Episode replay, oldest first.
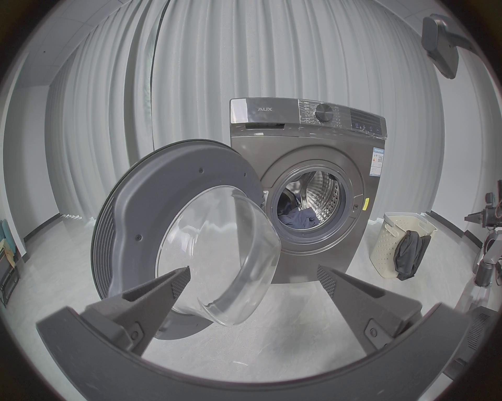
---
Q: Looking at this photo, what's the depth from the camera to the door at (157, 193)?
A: 5.8 in, roughly.
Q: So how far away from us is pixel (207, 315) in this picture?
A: 6.4 in.
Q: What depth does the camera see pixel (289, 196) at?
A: The depth is 30.0 in.
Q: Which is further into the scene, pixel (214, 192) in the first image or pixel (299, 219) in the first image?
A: I'd go with pixel (299, 219) in the first image.
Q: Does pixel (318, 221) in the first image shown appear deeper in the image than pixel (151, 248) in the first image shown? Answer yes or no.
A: Yes
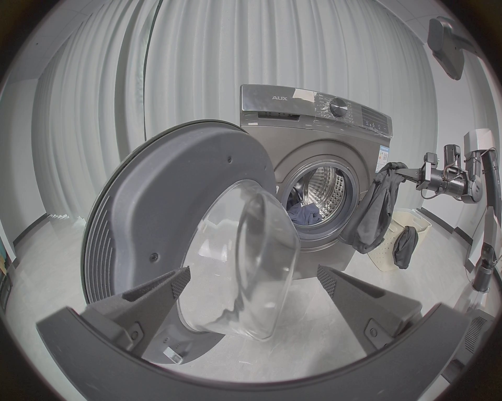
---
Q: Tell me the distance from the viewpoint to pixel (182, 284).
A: Roughly 3.2 in.
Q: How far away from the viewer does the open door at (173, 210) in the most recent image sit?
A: Around 3.9 in.
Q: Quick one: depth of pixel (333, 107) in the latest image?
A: 12.4 in or so.
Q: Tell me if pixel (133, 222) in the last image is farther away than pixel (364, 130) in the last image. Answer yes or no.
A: No
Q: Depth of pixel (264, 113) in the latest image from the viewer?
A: Around 13.3 in.
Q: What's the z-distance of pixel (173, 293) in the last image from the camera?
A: 2.8 in.
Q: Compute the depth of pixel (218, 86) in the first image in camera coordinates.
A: That's 29.9 in.
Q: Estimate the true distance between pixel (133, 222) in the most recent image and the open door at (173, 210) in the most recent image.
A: They're about 1.3 in apart.
